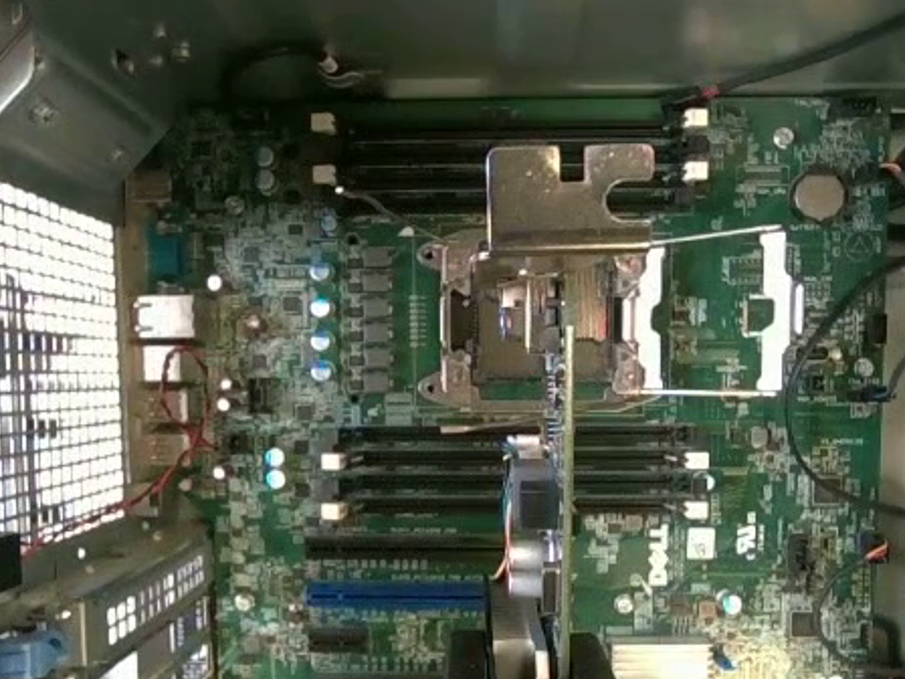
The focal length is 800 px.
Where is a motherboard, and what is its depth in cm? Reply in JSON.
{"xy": [368, 384], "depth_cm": 33.1}
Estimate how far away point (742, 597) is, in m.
0.336
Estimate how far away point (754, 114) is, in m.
0.320
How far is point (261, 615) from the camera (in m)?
0.348
